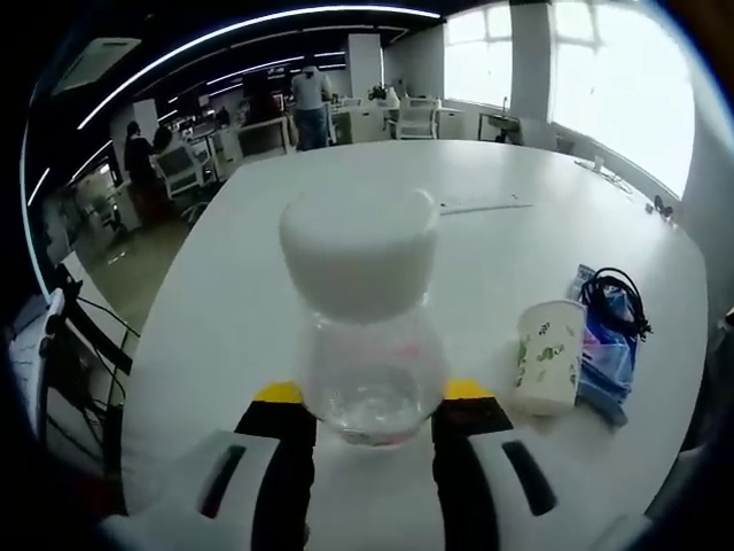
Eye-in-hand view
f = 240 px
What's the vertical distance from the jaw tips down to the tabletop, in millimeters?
71
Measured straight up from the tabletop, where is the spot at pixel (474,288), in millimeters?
0
